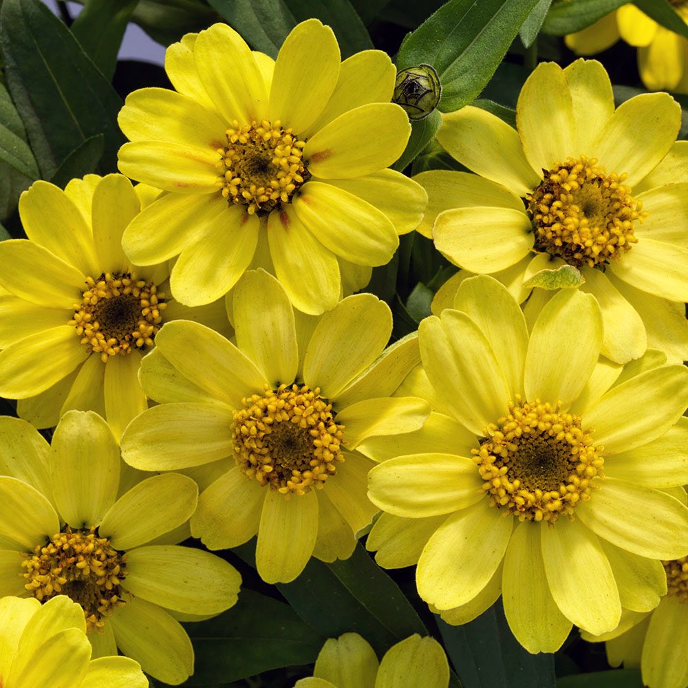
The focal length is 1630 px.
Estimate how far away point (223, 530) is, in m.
0.213
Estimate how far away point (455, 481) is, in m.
0.206
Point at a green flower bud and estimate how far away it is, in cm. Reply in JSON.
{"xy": [417, 91], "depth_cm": 20.6}
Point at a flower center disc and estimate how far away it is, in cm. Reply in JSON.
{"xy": [537, 461], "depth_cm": 20.9}
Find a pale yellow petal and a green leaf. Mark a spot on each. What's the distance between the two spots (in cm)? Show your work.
Pale yellow petal: at (530, 594), depth ≈ 20.9 cm
Green leaf: at (349, 600), depth ≈ 22.7 cm
Offset in the image plane ≈ 2.4 cm
Depth offset = 22.7 − 20.9 = 1.8 cm
Distance = √(offset in the image plane² + depth offset²) = √(2.4² + 1.8²) = 3.0 cm
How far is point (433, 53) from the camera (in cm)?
22.2
